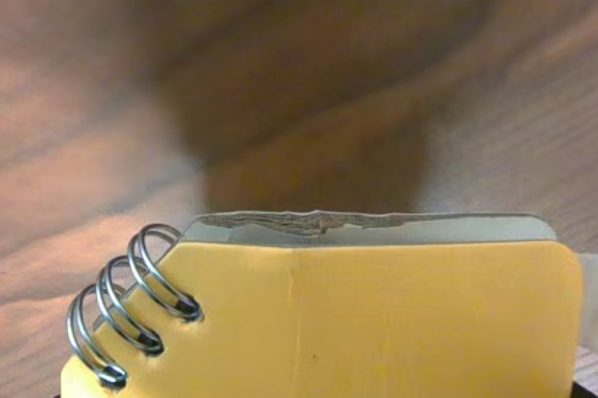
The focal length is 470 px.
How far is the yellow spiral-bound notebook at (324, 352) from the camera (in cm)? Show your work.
Actual size ≈ 7.5 cm
Edges: (82, 352), (575, 352)
Apparent size = 575 - 82 = 493 px
Distance = focal length × actual size / apparent size = 470 × 7.5 / 493 = 7.2 cm
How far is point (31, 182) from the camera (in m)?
0.143
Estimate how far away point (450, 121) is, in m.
0.137
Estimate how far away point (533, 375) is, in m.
0.071
